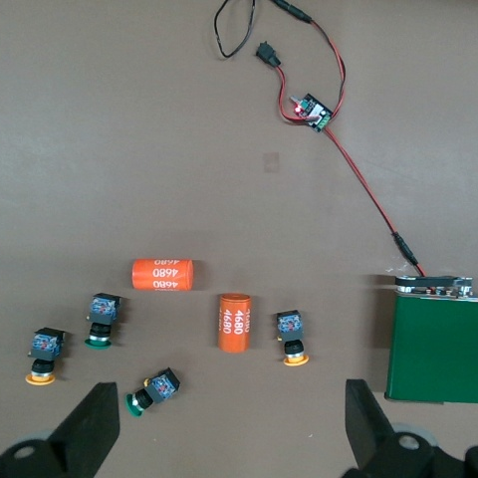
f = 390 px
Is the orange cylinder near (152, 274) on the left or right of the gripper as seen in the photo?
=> left
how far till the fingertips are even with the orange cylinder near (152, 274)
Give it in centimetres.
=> 38.4 cm
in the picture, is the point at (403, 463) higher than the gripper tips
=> no
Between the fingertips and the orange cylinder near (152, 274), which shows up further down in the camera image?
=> the fingertips
